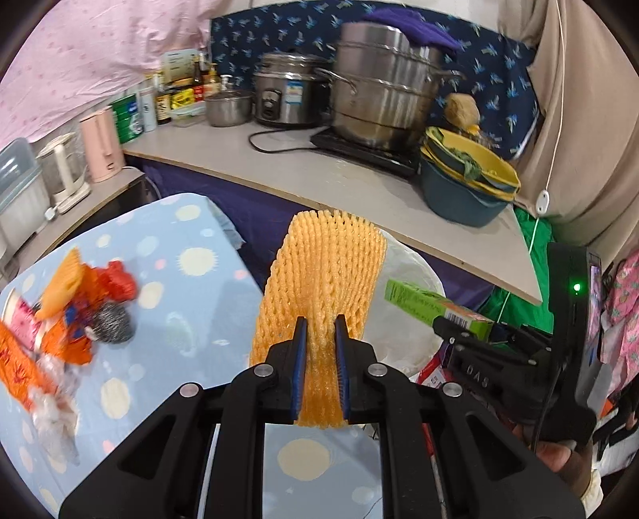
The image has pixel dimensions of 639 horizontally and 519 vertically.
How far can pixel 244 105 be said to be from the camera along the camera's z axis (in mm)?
692

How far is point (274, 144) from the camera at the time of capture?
615 millimetres

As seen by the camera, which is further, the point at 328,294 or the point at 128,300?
the point at 128,300

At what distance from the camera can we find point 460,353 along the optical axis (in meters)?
0.135

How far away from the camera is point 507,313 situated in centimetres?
50.0

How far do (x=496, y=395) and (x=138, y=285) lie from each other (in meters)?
0.433

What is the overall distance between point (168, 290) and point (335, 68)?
1.922ft

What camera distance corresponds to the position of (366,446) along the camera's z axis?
214 millimetres

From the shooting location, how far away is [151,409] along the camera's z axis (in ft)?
0.634

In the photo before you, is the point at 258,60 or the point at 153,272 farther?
the point at 258,60

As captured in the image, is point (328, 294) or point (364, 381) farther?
point (328, 294)

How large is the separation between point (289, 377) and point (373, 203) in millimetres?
428

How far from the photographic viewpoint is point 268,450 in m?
0.197

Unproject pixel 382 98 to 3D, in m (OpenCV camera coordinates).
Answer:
(0.136, -0.353, 0.445)

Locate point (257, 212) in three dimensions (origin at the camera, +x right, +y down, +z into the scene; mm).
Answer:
(-167, -124, 631)

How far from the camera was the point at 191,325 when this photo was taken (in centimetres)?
28.2

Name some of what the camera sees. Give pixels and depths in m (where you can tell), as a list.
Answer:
- foam net (324,296)
- grey steel scourer (112,323)
- tablecloth (192,304): 0.303 m
- orange wrapper (18,359)

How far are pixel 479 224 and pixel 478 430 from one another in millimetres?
515
